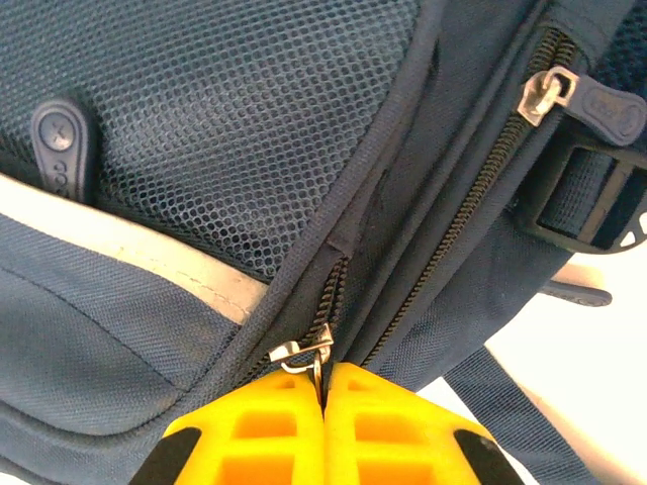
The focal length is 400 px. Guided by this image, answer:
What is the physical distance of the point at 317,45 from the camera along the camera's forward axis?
8.2 cm

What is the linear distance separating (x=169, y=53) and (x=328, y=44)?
0.034 meters

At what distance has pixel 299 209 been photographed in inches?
3.29

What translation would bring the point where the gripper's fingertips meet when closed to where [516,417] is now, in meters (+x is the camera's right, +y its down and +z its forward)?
(0.083, 0.042, 0.075)

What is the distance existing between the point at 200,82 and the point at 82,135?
0.028 metres

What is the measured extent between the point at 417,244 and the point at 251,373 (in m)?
0.051

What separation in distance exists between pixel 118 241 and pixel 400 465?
7.1 cm

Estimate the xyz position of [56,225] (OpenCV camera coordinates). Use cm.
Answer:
(-5.8, -0.3, 8.7)

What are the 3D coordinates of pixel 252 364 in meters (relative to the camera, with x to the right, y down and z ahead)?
(-0.015, 0.028, 0.089)

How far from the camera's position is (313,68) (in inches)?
3.24

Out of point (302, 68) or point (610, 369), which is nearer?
point (302, 68)

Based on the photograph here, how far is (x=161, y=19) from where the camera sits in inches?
3.36

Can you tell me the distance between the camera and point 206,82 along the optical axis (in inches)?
3.29

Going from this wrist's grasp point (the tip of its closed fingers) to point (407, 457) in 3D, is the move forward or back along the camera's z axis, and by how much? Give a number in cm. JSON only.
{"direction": "back", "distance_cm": 3.6}

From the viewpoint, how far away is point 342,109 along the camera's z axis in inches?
3.27

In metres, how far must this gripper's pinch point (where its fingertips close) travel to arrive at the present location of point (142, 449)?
0.052

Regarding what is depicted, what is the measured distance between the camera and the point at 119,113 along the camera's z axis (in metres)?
0.086

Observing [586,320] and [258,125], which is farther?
[586,320]

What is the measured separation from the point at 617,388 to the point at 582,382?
13 millimetres

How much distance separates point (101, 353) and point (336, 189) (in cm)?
7.4

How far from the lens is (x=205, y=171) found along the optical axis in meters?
0.085

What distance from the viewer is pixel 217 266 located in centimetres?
8.6

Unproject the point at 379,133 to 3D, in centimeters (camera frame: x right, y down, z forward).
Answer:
(1.2, -2.2, 8.2)

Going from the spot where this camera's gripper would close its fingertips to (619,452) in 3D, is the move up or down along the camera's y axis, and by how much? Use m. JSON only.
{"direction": "down", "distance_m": 0.055}

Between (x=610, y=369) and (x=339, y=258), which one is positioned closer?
(x=339, y=258)
